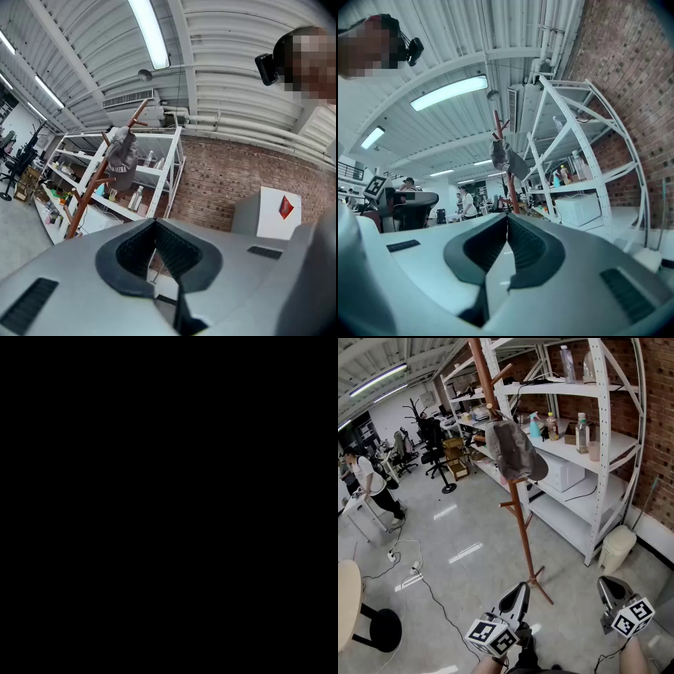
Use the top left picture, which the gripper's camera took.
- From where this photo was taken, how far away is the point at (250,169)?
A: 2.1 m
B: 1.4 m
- B: 1.4 m
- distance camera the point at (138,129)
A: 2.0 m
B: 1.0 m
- A: 2.0 m
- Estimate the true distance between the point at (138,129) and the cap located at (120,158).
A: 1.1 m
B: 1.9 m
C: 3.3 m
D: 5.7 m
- B: 1.9 m
